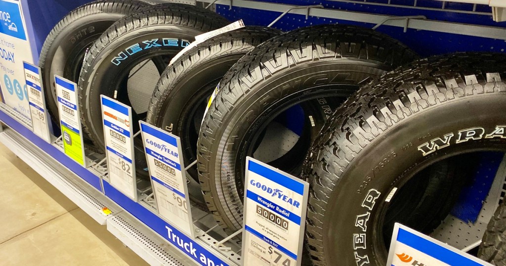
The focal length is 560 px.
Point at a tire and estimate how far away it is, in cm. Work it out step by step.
Location: (278, 93)
Edges: (199, 178), (368, 29)
Apparent size = sqrt((368 - 199)^2 + (178 - 29)^2) = 225 px
True size: about 65.0 cm
Distance from the camera = focal length * true size / apparent size = 560 * 65.0 / 225 = 161.8 cm
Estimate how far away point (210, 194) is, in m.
1.75
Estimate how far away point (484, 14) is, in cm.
159.1
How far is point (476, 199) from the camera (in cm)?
178.7
